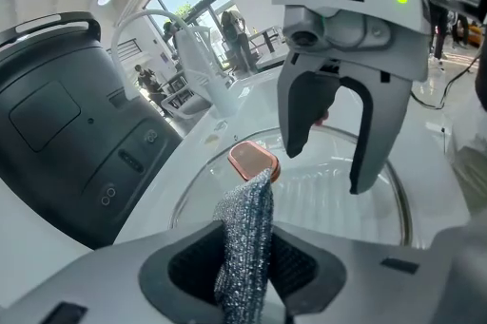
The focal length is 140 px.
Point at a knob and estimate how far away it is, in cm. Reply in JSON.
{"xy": [252, 161], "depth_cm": 13.6}
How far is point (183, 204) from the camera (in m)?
0.23
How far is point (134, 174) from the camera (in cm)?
35.4
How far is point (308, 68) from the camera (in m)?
0.11
